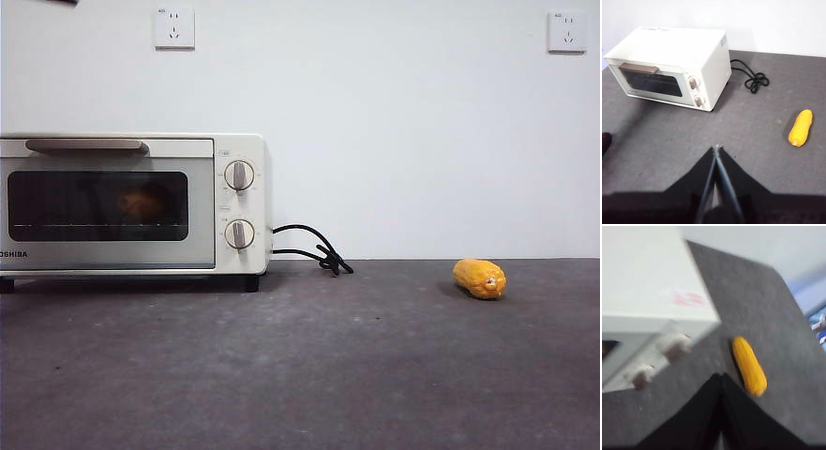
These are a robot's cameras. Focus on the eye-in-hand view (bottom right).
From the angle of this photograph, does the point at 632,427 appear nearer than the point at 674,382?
Yes

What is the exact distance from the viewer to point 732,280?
89.4 cm

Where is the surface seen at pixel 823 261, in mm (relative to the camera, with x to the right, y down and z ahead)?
(438, -308, 1272)

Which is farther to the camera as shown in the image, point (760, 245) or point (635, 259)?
point (760, 245)

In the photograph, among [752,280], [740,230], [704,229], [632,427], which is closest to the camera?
[632,427]

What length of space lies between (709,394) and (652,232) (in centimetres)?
30.7

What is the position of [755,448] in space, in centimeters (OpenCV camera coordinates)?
(0.9, 2.4, 7.3)

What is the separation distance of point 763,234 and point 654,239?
66.0cm

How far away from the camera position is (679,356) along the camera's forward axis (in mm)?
367

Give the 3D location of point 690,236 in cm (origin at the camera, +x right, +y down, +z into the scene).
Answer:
(-6.3, -27.0, 84.9)

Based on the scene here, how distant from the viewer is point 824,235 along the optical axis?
3.592 ft

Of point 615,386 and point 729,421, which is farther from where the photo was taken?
point 615,386

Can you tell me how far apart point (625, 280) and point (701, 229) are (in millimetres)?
589

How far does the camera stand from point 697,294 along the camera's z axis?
36.2 centimetres

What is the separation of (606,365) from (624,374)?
4.4 centimetres

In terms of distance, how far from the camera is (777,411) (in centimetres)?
69.8

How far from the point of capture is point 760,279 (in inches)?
40.06

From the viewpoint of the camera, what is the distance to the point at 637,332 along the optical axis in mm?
313

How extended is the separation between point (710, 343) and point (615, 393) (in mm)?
258

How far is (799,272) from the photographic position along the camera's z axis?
1.283 meters

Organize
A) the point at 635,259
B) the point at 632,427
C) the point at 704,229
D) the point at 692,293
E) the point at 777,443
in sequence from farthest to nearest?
the point at 704,229 > the point at 632,427 > the point at 692,293 > the point at 635,259 > the point at 777,443

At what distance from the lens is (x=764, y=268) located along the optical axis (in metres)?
1.096
